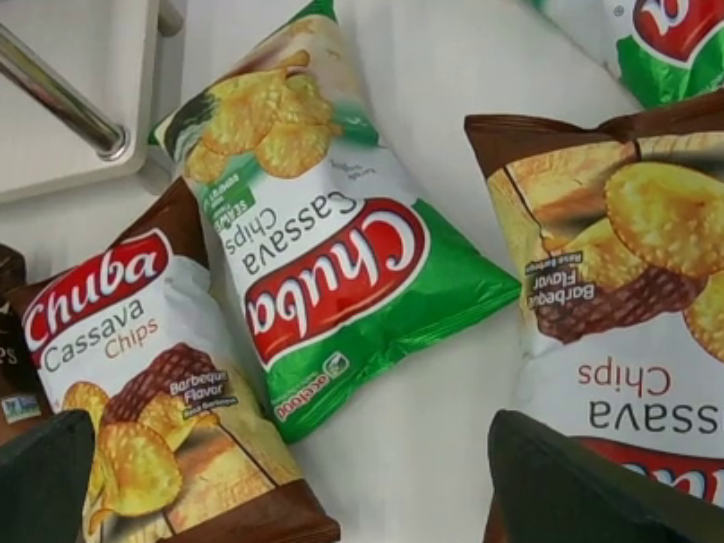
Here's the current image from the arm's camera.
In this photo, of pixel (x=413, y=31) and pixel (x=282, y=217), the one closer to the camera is pixel (x=282, y=217).
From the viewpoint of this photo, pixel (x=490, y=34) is 53 centimetres away.
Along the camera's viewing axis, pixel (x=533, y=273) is 38 centimetres out.
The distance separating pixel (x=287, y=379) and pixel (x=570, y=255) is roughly 18 centimetres.
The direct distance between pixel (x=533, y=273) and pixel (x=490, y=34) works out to 23 centimetres.
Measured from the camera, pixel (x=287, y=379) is 43 centimetres away.
